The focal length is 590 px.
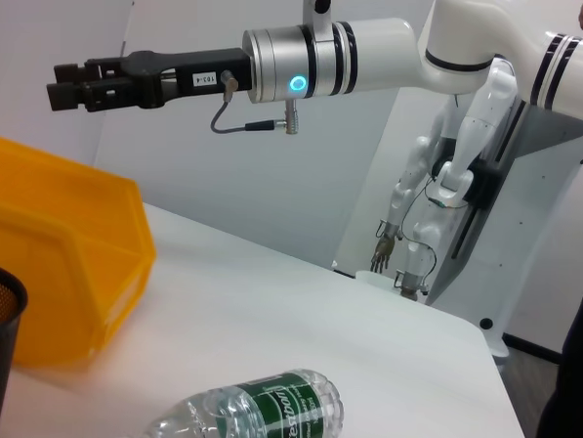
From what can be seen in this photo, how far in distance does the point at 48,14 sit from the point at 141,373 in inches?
15.16

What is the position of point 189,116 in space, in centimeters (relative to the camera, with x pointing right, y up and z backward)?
(-14.2, 14.3, -83.5)

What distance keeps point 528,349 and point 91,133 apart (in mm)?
2518

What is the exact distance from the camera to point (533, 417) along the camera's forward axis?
2.25 meters

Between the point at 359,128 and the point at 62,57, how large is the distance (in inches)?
15.69

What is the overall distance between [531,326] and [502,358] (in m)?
0.80

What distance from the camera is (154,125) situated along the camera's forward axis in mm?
837

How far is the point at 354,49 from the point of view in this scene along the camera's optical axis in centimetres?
51.4

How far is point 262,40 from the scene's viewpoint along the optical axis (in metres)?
0.50

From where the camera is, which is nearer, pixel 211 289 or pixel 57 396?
pixel 57 396

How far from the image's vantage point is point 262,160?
2.810ft

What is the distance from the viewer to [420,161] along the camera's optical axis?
218.3 centimetres

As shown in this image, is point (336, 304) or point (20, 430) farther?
point (336, 304)

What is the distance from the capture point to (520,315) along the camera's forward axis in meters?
2.75

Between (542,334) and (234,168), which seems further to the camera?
(542,334)

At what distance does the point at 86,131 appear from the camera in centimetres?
79.6

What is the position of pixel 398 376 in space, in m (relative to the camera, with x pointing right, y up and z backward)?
(0.108, -0.159, -0.599)
